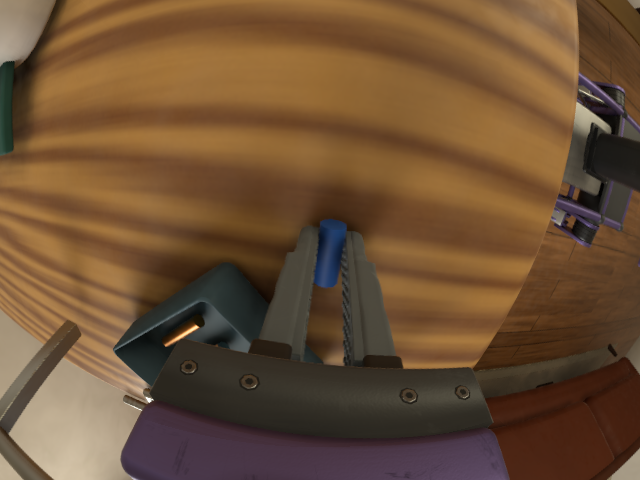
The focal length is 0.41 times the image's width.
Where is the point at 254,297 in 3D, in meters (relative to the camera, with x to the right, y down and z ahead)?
(-0.046, 0.040, 0.179)

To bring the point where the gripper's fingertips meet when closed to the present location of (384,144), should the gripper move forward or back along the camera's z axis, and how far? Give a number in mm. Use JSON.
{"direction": "back", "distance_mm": 28}

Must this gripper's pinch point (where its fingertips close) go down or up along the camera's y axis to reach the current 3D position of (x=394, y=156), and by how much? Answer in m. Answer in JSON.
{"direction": "up", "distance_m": 0.049}

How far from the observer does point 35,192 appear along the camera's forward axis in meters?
0.163

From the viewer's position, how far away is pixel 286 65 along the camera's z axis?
0.124 metres

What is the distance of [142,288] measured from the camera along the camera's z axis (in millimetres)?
199

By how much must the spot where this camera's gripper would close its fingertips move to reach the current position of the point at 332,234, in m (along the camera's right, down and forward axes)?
(0.000, -0.004, -0.019)

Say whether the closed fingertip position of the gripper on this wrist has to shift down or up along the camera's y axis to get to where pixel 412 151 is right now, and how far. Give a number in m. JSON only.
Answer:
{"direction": "up", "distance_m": 0.052}

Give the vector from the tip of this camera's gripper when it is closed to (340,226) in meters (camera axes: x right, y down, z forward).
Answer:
(0.005, -0.008, -0.015)

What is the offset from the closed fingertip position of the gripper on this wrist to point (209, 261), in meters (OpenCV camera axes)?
(-0.087, 0.015, 0.012)

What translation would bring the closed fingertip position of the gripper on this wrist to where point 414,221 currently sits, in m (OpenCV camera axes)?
(0.053, -0.012, -0.009)

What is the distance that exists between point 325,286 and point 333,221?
0.041 metres

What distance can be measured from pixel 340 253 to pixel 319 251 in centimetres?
1.3

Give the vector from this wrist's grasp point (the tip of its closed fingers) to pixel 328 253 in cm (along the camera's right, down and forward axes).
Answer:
(-0.2, 0.7, -1.4)

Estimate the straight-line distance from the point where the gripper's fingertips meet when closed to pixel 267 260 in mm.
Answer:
45

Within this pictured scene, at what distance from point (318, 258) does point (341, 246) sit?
16mm

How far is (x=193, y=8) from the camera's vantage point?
0.105 m

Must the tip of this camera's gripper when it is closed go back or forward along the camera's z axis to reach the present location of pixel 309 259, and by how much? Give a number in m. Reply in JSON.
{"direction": "back", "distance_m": 0.041}

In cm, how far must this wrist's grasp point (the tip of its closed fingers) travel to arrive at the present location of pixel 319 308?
5.7

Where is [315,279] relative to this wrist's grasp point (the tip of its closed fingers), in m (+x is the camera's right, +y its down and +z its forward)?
(-0.010, 0.025, -0.001)
